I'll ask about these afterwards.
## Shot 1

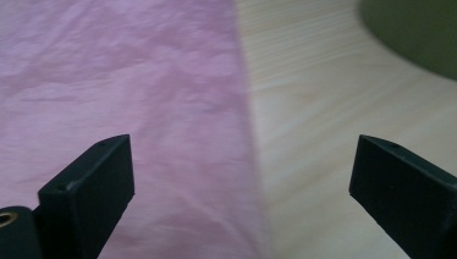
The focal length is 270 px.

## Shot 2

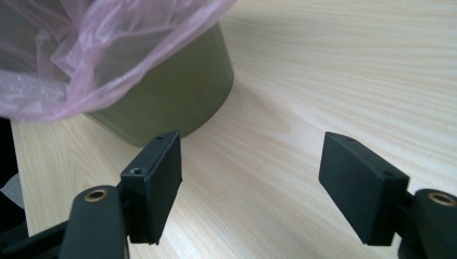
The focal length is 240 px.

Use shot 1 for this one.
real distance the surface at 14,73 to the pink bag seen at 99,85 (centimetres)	6.5
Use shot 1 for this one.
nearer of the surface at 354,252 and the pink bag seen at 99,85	surface at 354,252
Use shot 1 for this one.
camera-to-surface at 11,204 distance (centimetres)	12.6
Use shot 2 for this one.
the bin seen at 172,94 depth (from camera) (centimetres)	20.3
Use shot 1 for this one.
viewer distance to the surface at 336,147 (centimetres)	16.3
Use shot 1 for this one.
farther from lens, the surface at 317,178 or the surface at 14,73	surface at 14,73
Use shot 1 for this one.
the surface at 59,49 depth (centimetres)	19.7
